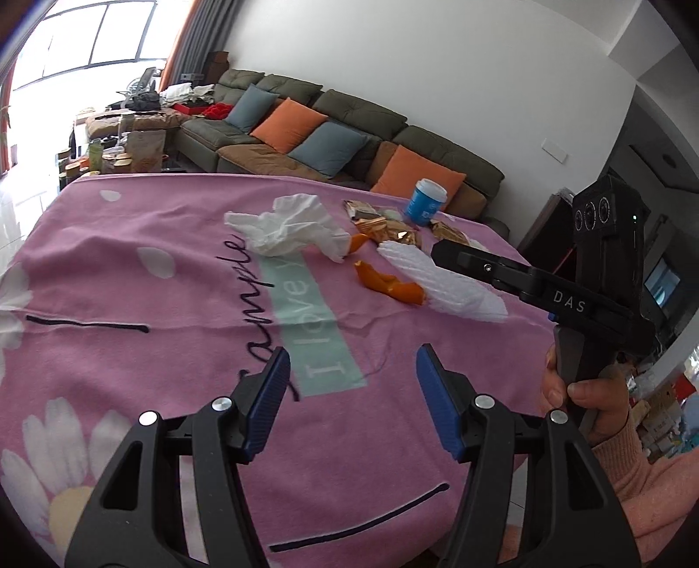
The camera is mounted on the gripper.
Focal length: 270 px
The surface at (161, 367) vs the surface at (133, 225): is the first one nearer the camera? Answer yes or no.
yes
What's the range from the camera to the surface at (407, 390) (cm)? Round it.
From the viewpoint of this photo, the surface at (407, 390) is 17cm away.
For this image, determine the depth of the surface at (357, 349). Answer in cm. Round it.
The camera sees the surface at (357, 349) at a depth of 18cm.
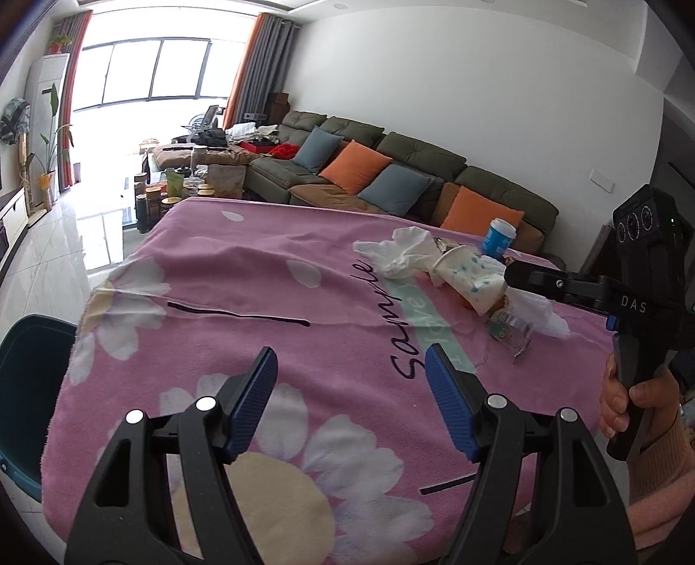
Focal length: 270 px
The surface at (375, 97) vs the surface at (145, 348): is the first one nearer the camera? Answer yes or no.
no
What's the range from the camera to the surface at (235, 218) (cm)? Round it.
From the viewpoint of this photo, the surface at (235, 218) is 30cm away.
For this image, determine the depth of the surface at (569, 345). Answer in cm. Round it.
The camera sees the surface at (569, 345) at a depth of 29cm.
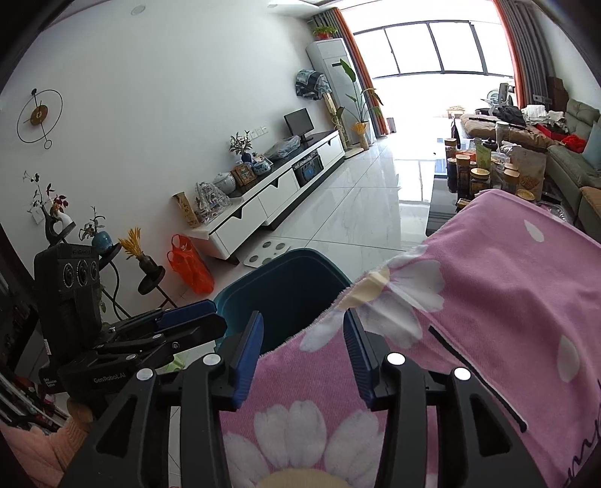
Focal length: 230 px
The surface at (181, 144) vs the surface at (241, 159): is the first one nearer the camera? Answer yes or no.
yes
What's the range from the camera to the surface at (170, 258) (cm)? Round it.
From the viewpoint of this photo, the surface at (170, 258) is 133cm away.
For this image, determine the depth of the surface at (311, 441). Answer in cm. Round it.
The camera sees the surface at (311, 441) at a depth of 12cm.
